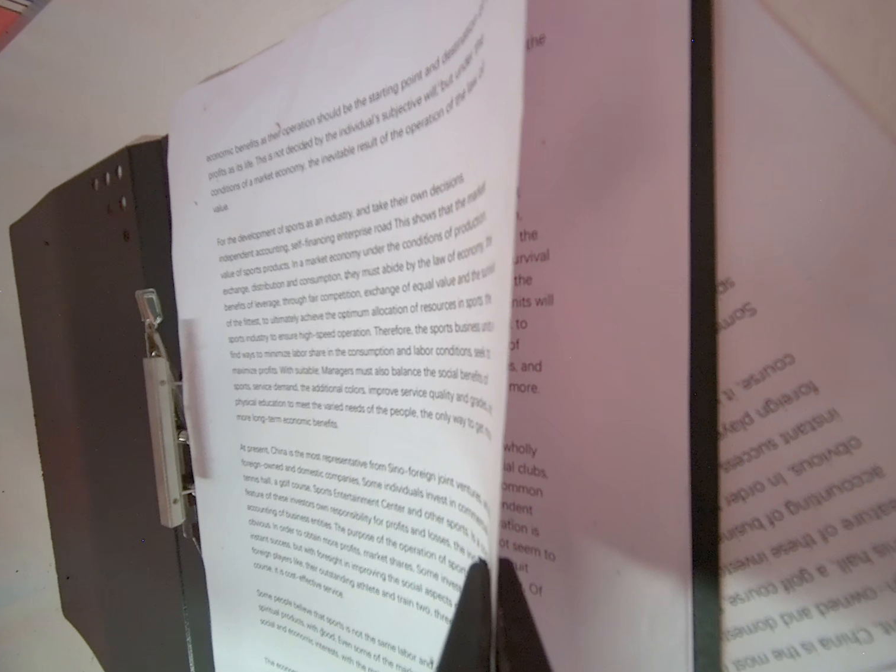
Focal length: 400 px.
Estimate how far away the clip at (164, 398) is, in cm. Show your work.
Actual size ≈ 11.9 cm
Edges: (152, 289), (179, 527)
Size in the image = √((179 - 152)² + (527 - 289)²) = 240 px
Distance = focal length · actual size / size in the image = 400 · 11.9 / 240 = 19.8 cm
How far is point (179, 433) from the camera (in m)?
0.208
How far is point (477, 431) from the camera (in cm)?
12.1
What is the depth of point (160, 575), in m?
0.237
